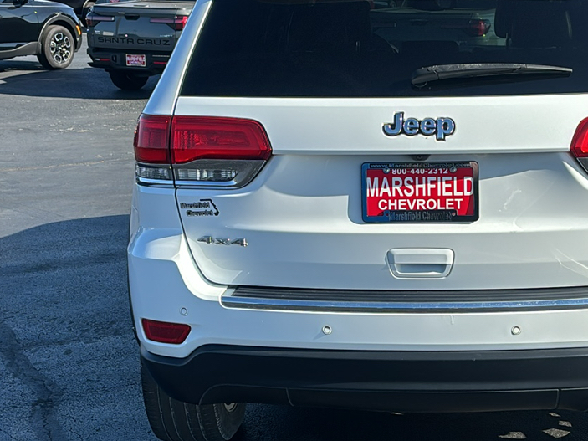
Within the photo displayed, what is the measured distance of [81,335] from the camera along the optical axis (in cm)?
549

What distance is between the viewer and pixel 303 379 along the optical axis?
323cm

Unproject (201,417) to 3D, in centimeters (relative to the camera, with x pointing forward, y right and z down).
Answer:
(391, -32, 69)

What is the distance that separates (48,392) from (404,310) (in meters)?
2.16

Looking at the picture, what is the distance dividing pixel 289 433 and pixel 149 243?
1.21m

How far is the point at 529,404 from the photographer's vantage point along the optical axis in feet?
10.5

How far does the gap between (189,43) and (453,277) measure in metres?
1.09

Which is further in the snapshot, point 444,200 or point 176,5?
point 176,5

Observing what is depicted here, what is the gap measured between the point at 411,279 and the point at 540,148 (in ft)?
1.75

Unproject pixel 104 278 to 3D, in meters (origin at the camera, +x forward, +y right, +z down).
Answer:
(6.51, -1.09, 0.33)

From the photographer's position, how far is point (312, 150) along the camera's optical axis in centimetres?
316

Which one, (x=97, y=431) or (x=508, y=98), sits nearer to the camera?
(x=508, y=98)

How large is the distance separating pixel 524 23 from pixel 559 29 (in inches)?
4.4

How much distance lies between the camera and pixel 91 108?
50.8ft

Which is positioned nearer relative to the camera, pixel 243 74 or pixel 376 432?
pixel 243 74

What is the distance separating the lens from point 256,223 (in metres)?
3.25

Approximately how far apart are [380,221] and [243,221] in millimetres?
408

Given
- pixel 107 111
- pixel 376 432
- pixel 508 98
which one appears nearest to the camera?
pixel 508 98

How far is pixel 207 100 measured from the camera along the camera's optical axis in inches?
129

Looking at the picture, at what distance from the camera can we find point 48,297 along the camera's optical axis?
244 inches

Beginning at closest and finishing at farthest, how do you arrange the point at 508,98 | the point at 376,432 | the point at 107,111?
the point at 508,98 < the point at 376,432 < the point at 107,111

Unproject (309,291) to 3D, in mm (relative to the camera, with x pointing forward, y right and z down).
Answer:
(3240, 46, 208)

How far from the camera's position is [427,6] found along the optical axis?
336 cm
